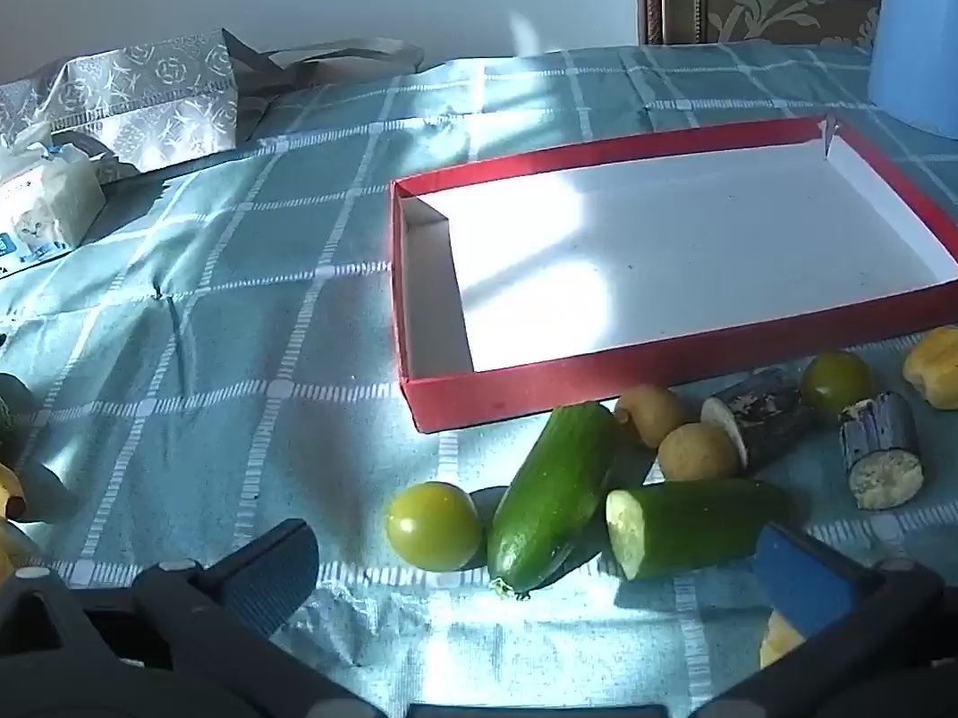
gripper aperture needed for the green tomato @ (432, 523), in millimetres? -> approx. 35 mm
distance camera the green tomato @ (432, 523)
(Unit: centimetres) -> approx. 23.0 cm
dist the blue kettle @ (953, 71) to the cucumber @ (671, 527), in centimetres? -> approx. 50.6 cm
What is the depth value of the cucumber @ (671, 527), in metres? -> approx. 0.221 m
